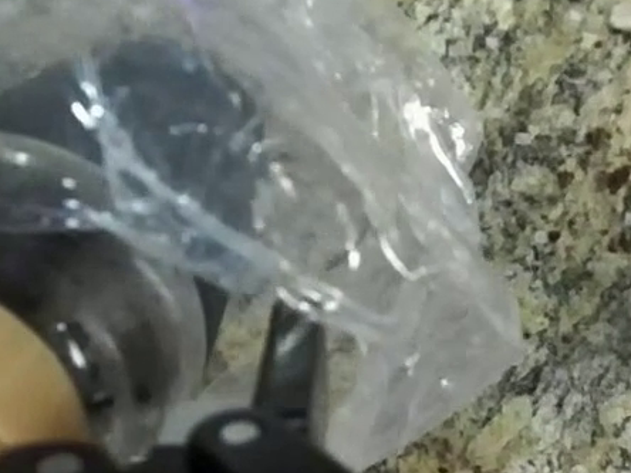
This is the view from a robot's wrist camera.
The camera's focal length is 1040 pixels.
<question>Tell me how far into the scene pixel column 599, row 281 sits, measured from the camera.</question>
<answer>About 34.6 cm.</answer>
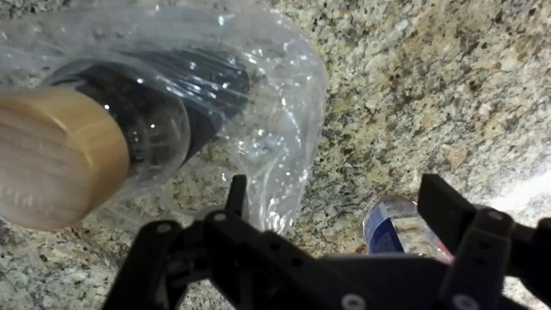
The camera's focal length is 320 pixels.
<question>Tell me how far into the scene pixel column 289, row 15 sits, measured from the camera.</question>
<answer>About 28.9 cm.</answer>
